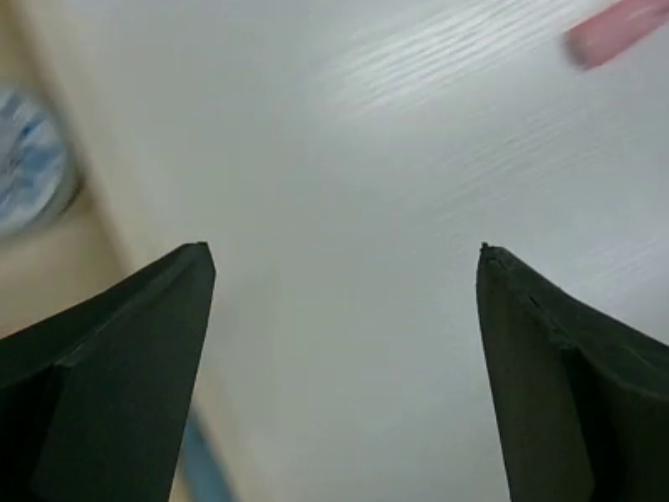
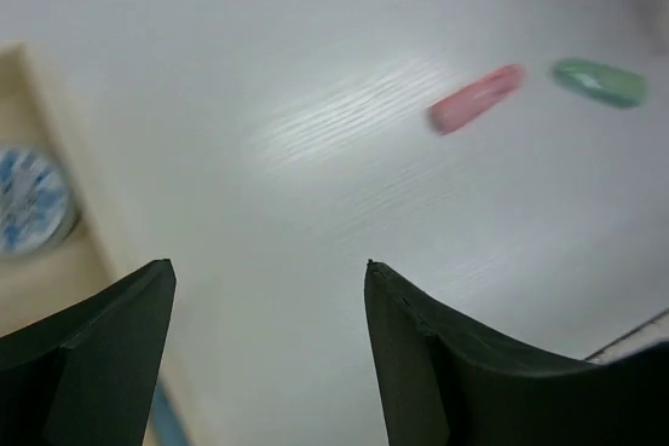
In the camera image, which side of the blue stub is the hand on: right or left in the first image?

right

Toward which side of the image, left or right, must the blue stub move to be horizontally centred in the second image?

right

